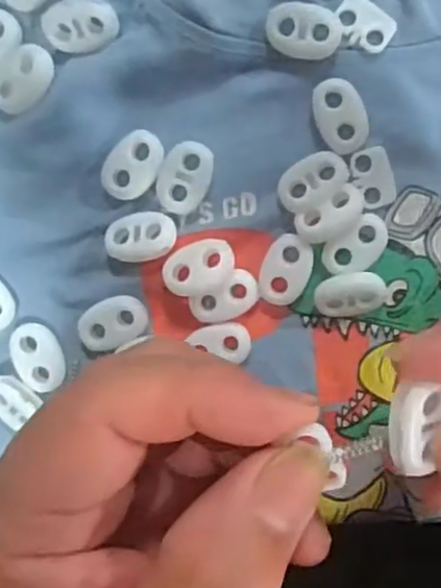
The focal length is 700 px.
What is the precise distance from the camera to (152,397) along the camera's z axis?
134 mm

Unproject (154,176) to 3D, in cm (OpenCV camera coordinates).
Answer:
(-1.9, -3.6, 21.8)

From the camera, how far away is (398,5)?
0.205 metres

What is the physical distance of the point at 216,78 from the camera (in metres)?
0.212

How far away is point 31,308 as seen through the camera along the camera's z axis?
233 millimetres

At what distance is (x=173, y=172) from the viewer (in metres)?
0.217

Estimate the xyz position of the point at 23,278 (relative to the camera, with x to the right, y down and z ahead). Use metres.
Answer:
(-0.062, -0.005, 0.233)

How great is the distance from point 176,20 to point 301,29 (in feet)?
0.118

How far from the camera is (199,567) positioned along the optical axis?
0.128 metres

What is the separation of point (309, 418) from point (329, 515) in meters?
0.106

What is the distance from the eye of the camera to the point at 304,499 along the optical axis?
139 millimetres

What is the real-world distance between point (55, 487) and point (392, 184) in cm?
13.4

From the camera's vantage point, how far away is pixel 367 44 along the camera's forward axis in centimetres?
20.6

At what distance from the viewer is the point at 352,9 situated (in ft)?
0.674

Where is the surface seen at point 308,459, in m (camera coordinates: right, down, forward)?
(0.018, 0.033, 0.138)

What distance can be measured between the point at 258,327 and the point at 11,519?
10.7 cm
